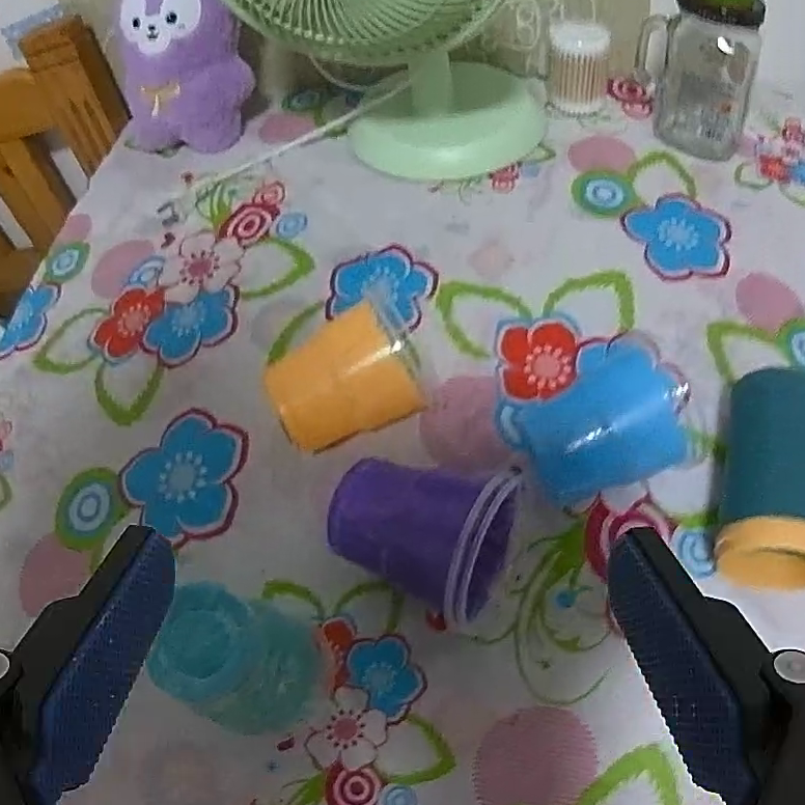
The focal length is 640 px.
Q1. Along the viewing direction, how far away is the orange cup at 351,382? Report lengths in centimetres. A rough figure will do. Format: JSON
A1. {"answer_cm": 33}

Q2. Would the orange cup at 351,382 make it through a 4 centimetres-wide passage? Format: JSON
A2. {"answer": false}

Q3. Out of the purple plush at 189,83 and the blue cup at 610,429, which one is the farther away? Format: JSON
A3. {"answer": "purple plush"}

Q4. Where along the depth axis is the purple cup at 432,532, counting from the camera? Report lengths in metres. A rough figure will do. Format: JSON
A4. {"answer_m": 0.27}

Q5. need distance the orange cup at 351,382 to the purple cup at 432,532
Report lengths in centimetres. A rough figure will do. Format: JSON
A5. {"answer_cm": 10}

